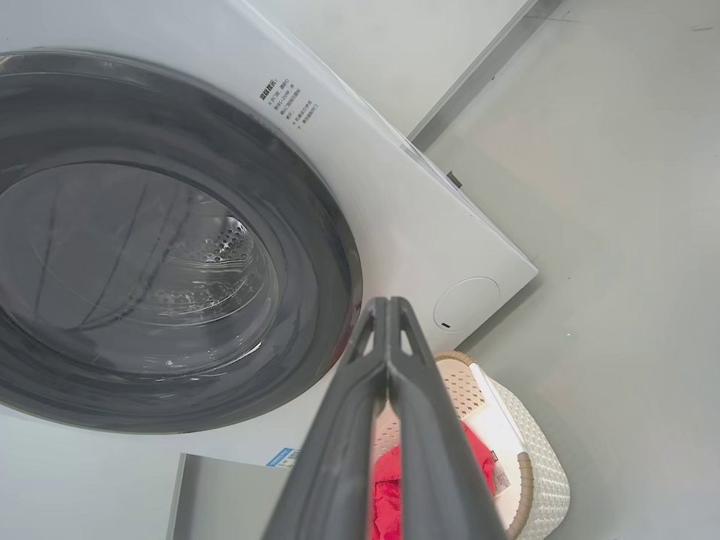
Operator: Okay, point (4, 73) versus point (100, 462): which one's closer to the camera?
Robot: point (4, 73)
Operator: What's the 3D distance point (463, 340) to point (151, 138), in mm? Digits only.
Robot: 490
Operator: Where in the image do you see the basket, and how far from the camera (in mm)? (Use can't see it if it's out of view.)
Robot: (544, 479), 341 mm
